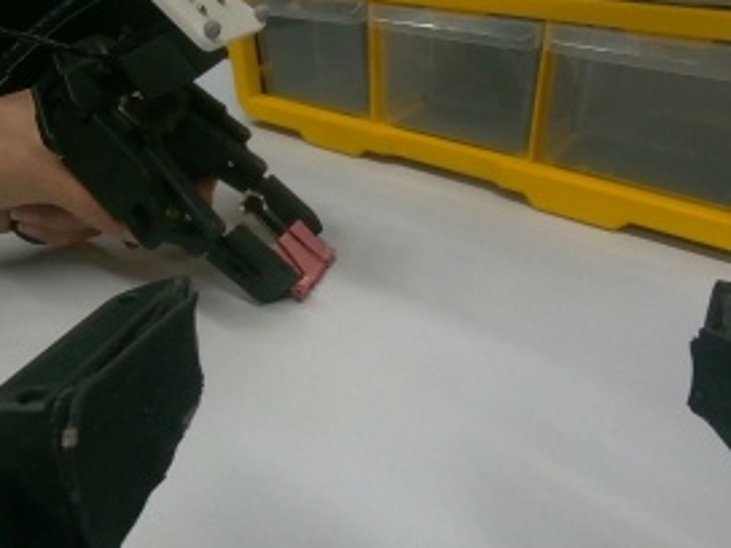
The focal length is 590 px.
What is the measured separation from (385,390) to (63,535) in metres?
0.17

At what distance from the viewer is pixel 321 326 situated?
273 mm

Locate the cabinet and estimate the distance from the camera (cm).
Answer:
(571, 92), 32.1 cm

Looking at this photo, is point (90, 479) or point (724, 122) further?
point (724, 122)

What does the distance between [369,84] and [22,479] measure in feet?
1.24

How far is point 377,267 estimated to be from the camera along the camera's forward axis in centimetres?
31.1

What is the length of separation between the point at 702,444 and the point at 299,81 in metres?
0.36

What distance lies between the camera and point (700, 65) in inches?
10.49

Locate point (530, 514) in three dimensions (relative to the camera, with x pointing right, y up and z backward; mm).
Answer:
(54, -78, -187)

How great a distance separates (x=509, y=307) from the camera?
10.89 inches

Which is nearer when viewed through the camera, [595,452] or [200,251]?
[595,452]

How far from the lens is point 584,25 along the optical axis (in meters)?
0.30

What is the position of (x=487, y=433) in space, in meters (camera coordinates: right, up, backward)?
(0.046, -0.059, -0.215)

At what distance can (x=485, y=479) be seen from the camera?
0.20m

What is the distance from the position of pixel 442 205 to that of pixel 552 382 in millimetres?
158

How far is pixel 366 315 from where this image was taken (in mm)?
277

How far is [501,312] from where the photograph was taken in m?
0.27

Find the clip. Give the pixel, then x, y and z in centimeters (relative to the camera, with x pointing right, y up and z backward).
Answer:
(307, 256), at (-2.9, 0.9, -30.0)

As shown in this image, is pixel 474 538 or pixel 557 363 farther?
pixel 557 363
